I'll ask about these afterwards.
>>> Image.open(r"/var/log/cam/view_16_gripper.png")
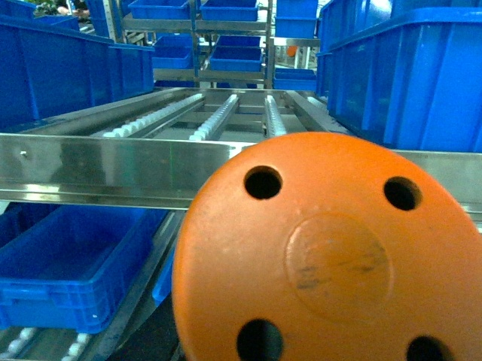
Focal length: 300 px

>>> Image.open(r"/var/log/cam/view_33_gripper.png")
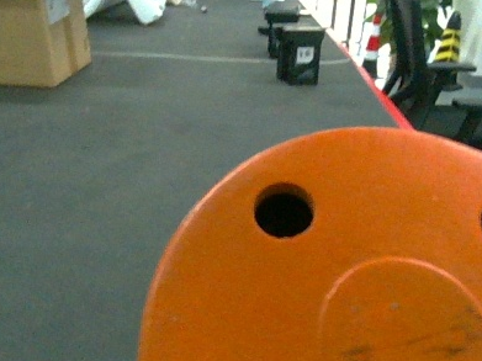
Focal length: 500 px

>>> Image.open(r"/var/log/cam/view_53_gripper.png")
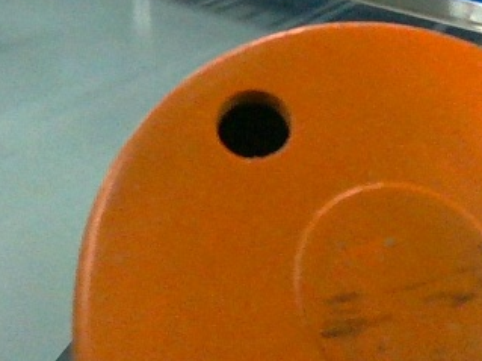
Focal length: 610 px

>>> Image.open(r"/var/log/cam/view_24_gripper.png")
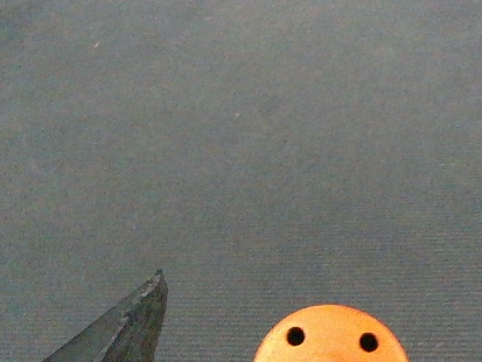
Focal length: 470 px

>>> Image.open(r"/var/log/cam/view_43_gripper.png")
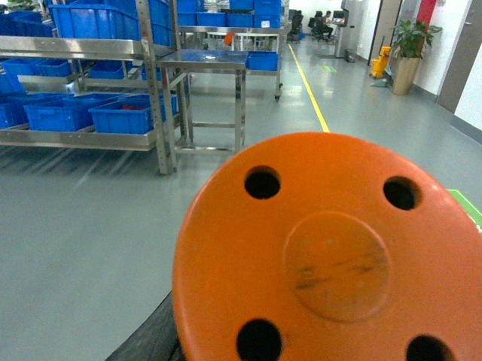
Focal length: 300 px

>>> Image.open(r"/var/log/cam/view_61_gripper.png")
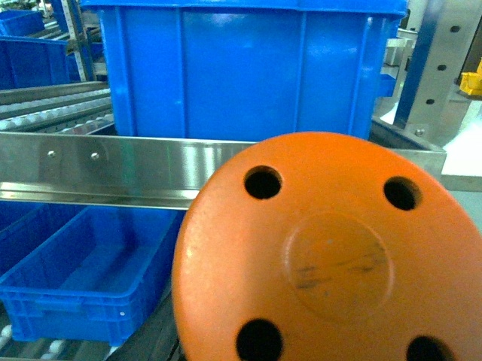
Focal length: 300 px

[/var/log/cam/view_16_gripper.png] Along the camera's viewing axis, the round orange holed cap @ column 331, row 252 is 68 millimetres out.
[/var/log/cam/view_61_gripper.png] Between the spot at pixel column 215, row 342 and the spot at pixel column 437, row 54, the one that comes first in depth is the spot at pixel column 215, row 342.
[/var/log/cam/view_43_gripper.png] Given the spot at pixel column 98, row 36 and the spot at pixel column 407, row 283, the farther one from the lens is the spot at pixel column 98, row 36.
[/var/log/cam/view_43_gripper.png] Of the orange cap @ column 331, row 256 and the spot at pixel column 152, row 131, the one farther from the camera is the spot at pixel column 152, row 131.
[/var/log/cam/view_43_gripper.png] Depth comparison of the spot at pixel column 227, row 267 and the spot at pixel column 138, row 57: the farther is the spot at pixel column 138, row 57.
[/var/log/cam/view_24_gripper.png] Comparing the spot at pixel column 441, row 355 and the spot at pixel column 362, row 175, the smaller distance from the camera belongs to the spot at pixel column 441, row 355.
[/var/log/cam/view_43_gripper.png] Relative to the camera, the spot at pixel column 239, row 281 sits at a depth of 67 millimetres.
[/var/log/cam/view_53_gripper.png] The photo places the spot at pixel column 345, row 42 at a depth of 82 millimetres.
